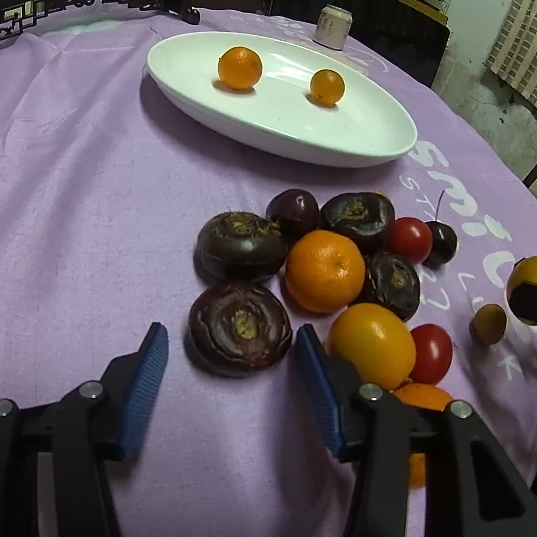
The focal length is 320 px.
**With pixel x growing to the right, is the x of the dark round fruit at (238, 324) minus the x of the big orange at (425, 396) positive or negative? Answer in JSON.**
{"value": "negative"}

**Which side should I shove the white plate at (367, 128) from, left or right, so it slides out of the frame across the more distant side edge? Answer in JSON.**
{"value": "right"}

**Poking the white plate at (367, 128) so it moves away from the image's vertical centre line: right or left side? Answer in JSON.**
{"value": "left"}

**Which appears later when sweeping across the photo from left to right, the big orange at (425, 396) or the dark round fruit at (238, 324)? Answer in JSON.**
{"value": "the big orange"}

